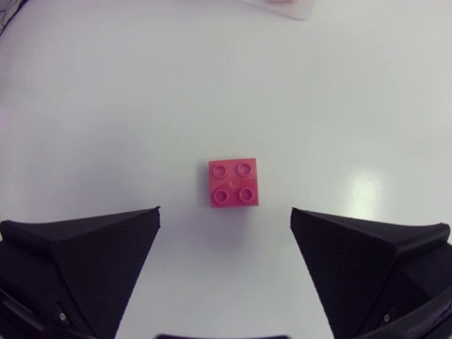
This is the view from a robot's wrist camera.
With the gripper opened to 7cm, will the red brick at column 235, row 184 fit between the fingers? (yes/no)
yes

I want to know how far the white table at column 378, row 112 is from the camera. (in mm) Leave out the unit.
156

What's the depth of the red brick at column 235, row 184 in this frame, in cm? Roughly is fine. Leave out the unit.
14

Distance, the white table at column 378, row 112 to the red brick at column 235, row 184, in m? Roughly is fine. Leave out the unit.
0.14

